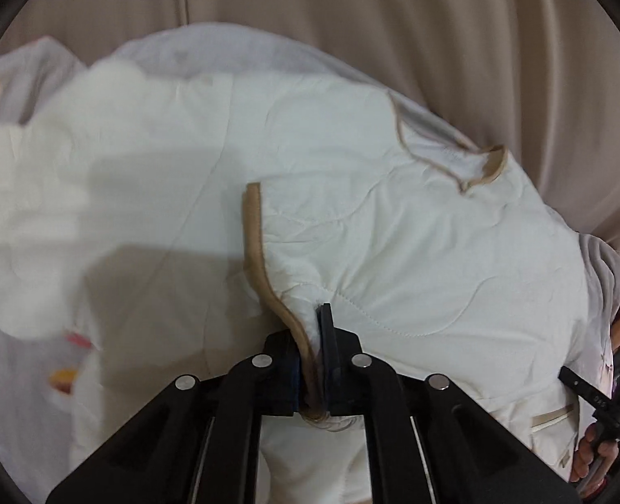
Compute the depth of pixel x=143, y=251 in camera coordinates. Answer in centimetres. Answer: 9.5 cm
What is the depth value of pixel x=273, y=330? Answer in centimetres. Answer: 10.5 cm
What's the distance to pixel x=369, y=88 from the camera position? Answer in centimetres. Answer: 21.5 cm
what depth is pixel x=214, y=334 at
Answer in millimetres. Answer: 97 mm
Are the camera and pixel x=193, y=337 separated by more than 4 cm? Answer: Yes
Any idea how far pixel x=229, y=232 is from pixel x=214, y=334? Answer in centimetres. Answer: 4.8 cm
